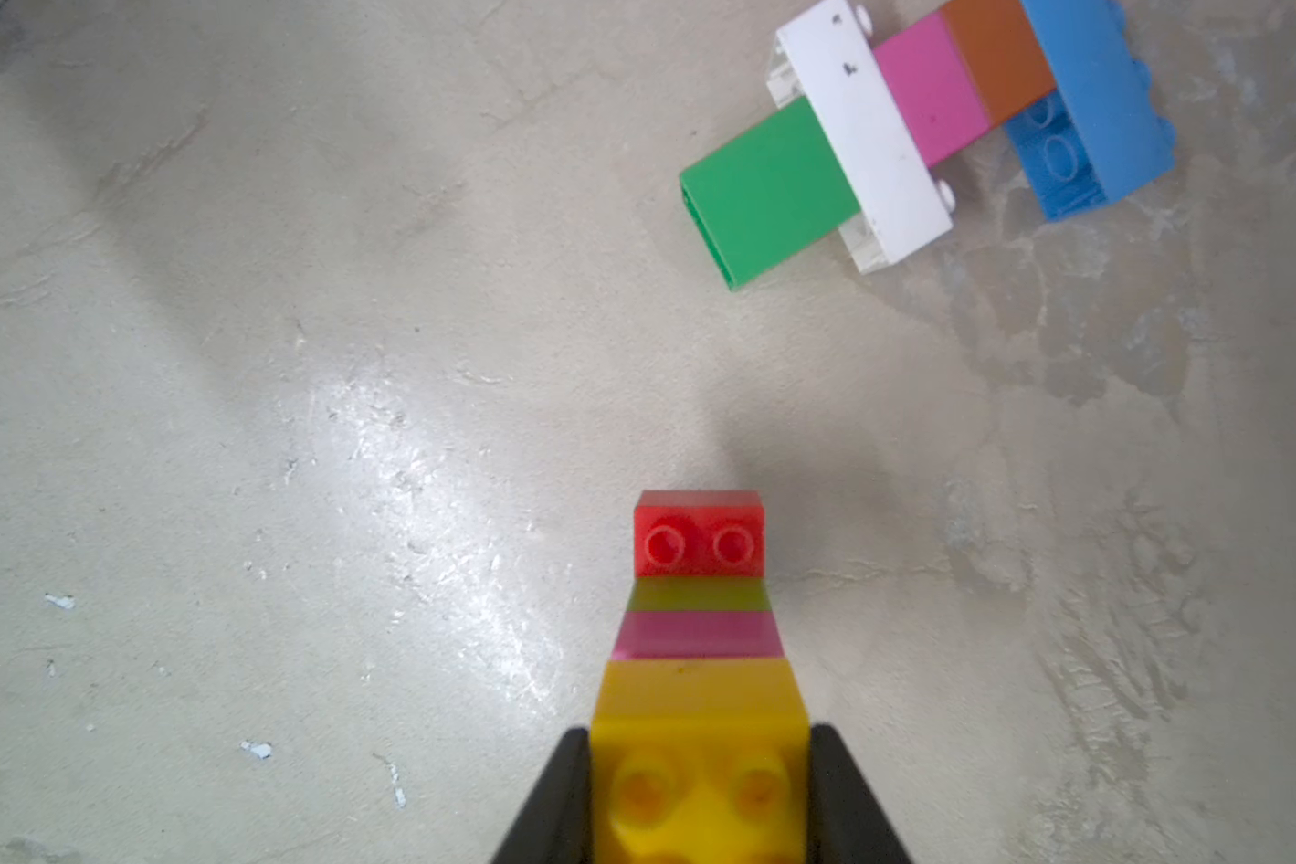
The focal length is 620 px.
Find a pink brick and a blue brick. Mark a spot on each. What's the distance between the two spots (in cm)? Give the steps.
Pink brick: pixel (923, 67), depth ≈ 16.1 cm
Blue brick: pixel (1093, 139), depth ≈ 16.4 cm
Gap in the image plane ≈ 4.9 cm
Depth gap = 16.4 − 16.1 = 0.3 cm
Total distance = √(gap in the image plane² + depth gap²) = √(4.9² + 0.3²) = 4.9 cm
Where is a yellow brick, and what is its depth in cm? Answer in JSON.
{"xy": [698, 725], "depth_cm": 8.5}
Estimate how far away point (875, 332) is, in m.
0.203
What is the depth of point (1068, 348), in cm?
20.4
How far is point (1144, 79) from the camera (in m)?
0.165
